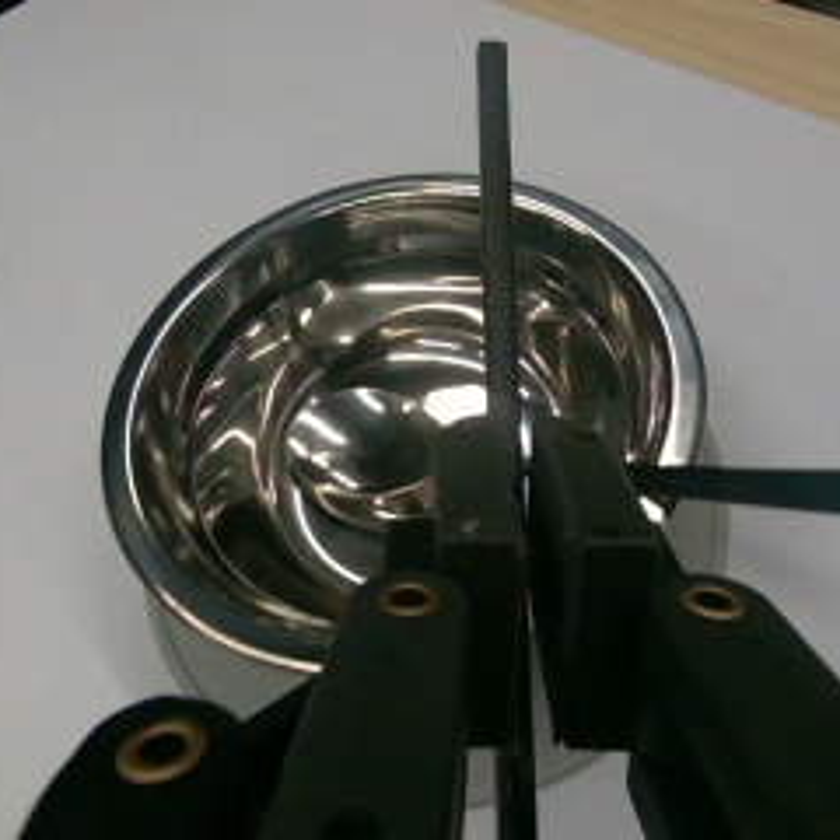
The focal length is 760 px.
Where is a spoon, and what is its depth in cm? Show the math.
Location: (358, 446)
Edge pixels: (353, 522), (364, 389)
Size in the image = sqrt((364 - 353)^2 + (522 - 389)^2) = 133 px
Real size ≈ 3.9 cm
Depth = focal length * real size / size in the image = 760 * 3.9 / 133 = 22.3 cm
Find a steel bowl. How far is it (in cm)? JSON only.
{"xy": [330, 306], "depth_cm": 21.8}
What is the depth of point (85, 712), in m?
0.193
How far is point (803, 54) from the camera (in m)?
0.336
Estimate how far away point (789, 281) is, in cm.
24.0
